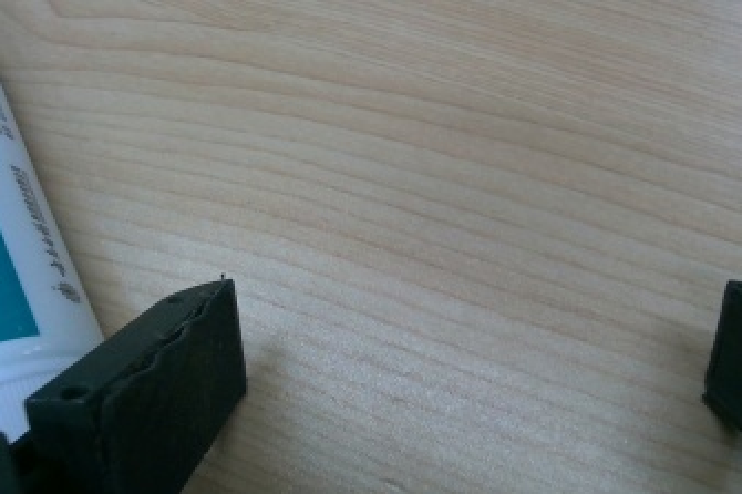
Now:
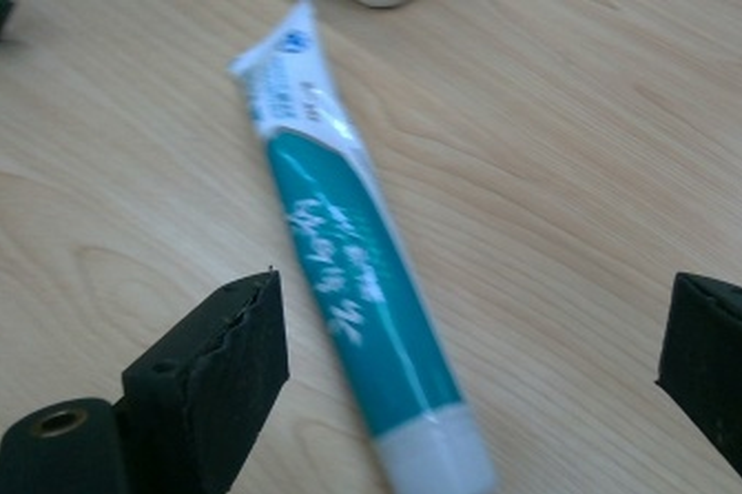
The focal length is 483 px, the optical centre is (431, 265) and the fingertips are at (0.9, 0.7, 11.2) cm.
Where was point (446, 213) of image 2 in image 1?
[129, 100]
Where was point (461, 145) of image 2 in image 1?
[156, 13]
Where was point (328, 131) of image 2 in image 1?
out of view
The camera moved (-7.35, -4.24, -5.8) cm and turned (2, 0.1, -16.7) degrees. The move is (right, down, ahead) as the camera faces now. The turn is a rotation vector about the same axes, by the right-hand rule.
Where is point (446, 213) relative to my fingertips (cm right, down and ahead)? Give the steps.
In image 1: (129, 100)
Lens distortion: small
Corrected for the turn = (129, 100) rotated by (-2, -0.1, 16.7) degrees = (189, 40)
Parallax in x = 189 - 446 = -257 px
Pixels from centre = 189 - 431 = -242 px
Depth = (focal length * move right - pixels from centre * move ahead) / parallax = (483 * (-7.35) - (-242) * (-5.8)) / (-257) = (-3550.05 - 1403.6) / (-257) = -4953.65 / (-257) = 19.3 cm
Right of the camera = (x - centre x) * depth / focal length = (446 - 431) * 19.3 / 483 = 0.6 cm
Down from the camera = (y - centre y) * depth / focal length = (213 - 265) * 19.3 / 483 = -2.1 cm
Offset = (right, down, depth) - fingertips = (0.6, -2.1, 19.3) - (0.9, 0.7, 11.2) = (-0.3, -2.8, 8.1) cm
Is that point where the fingertips would close? no
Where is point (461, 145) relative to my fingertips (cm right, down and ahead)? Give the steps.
In image 1: (156, 13)
Lens distortion: small
Corrected for the turn = (156, 13) rotated by (-2, -0.1, 16.7) degrees = (240, -33)
Parallax in x = 240 - 461 = -221 px
Pixels from centre = 240 - 431 = -191 px
Depth = (focal length * move right - pixels from centre * move ahead) / parallax = (483 * (-7.35) - (-191) * (-5.8)) / (-221) = (-3550.05 - 1107.8) / (-221) = -4657.85 / (-221) = 21.1 cm
Right of the camera = (x - centre x) * depth / focal length = (461 - 431) * 21.1 / 483 = 1.3 cm
Down from the camera = (y - centre y) * depth / focal length = (145 - 265) * 21.1 / 483 = -5.2 cm
Offset = (right, down, depth) - fingertips = (1.3, -5.2, 21.1) - (0.9, 0.7, 11.2) = (0.4, -5.9, 9.9) cm
Is that point where the fingertips would close? no
